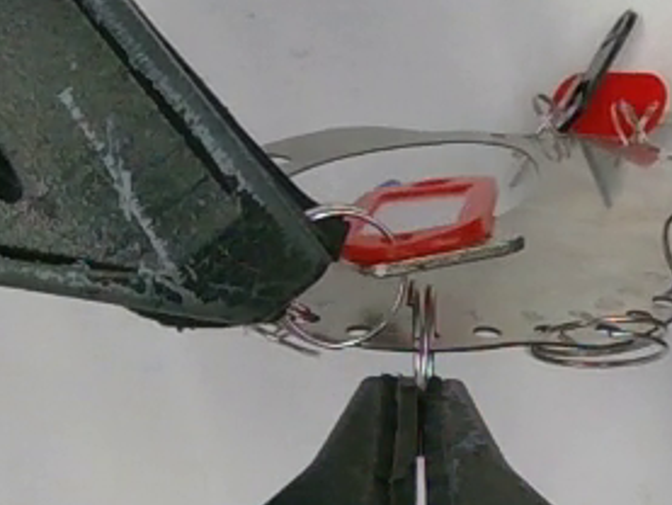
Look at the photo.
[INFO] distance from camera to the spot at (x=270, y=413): 44.8 centimetres
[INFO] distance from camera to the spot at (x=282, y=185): 13.1 centimetres
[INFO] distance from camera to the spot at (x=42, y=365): 49.2 centimetres
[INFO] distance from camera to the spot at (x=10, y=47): 12.4 centimetres
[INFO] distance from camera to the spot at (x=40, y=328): 48.6 centimetres
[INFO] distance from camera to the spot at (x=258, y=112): 40.8 centimetres
